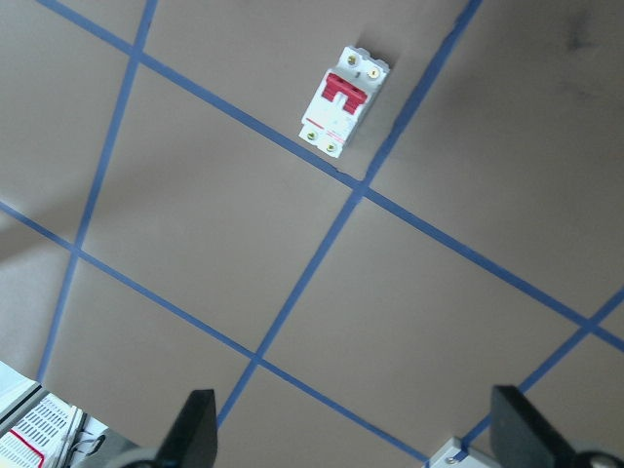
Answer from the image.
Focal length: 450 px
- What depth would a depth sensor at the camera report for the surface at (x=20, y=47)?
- Approx. 43.5 centimetres
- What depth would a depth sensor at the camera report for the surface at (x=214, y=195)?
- Approx. 44.8 centimetres
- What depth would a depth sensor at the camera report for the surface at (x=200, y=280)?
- Approx. 48.9 centimetres
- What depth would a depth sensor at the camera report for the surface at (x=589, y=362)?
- Approx. 42.6 centimetres
